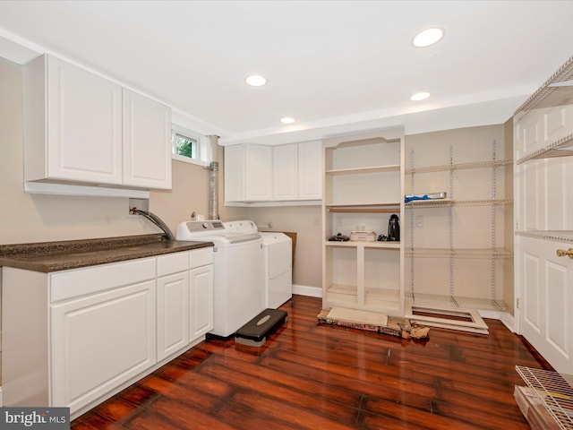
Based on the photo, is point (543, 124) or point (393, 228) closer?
point (543, 124)

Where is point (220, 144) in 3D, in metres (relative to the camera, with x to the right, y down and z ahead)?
(-0.93, -1.00, 3.73)

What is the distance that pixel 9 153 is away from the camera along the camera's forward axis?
1731 millimetres

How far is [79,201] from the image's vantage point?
210cm

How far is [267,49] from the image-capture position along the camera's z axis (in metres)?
1.75

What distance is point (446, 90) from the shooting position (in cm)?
232

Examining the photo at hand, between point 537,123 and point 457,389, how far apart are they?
2.25 meters

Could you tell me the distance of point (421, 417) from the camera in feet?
5.08

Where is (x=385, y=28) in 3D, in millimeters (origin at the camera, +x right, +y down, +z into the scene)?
(585, -1104, 1559)

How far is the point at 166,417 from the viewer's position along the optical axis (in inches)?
61.5

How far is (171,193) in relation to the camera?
293 centimetres

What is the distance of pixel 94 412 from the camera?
1603mm

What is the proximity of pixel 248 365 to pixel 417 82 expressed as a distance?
269 cm

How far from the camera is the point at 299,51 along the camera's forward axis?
177 cm

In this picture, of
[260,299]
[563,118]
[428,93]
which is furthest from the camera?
[260,299]

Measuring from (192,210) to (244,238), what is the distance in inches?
34.7

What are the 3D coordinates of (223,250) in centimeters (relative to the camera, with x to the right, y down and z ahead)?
(-61, 34, 253)

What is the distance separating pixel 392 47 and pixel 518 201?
6.71 ft

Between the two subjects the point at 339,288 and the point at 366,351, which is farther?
the point at 339,288

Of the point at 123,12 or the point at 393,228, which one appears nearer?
the point at 123,12

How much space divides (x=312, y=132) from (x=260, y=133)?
26.5 inches

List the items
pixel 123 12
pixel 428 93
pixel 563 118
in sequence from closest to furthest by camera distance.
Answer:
pixel 123 12
pixel 563 118
pixel 428 93

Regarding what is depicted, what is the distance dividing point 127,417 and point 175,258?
102 cm
